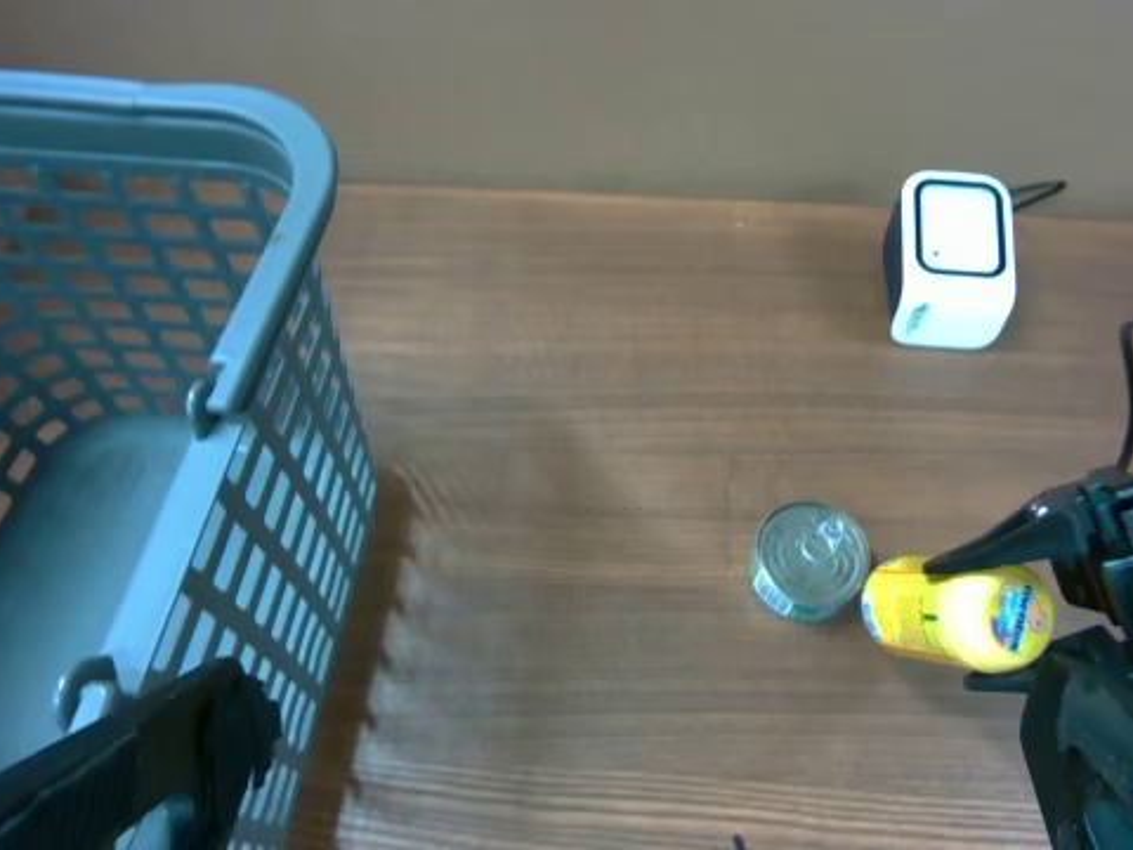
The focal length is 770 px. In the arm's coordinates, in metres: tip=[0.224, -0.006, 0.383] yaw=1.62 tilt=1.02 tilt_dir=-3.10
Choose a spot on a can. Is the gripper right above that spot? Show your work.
Can: pixel (813, 558)
Where the gripper would land: below the image
Error right in the image ≈ 0.121 m
Error up in the image ≈ 0.173 m
Image right, in the arm's axes = (cos(yaw), sin(yaw)) = (cos(1.62), sin(1.62)) = (-0.049, 0.999)
Image up, in the arm's axes = (-sin(yaw), cos(yaw)) = (-0.999, -0.049)
Move = error right · image right + error up · image up = 0.121 · (-0.049, 0.999) + 0.173 · (-0.999, -0.049) = (-0.179, 0.112) m
Goal = tip + move = (0.224, -0.006) + (-0.179, 0.112) = (0.045, 0.106) m
Length of the move = √((-0.179)² + 0.112²) = 0.211 m
Lined up (within 0.02 m)? 0.211 ≥ 0.02, so no
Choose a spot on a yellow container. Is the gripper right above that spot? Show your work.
Yellow container: pixel (968, 622)
Where the gripper would land: below the image
Error right in the image ≈ 0.166 m
Error up in the image ≈ 0.097 m
Image right, in the arm's axes = (cos(yaw), sin(yaw)) = (cos(1.62), sin(1.62)) = (-0.049, 0.999)
Image up, in the arm's axes = (-sin(yaw), cos(yaw)) = (-0.999, -0.049)
Move = error right · image right + error up · image up = 0.166 · (-0.049, 0.999) + 0.097 · (-0.999, -0.049) = (-0.105, 0.161) m
Goal = tip + move = (0.224, -0.006) + (-0.105, 0.161) = (0.119, 0.155) m
Length of the move = √((-0.105)² + 0.161²) = 0.192 m
Lined up (within 0.02 m)? 0.192 ≥ 0.02, so no
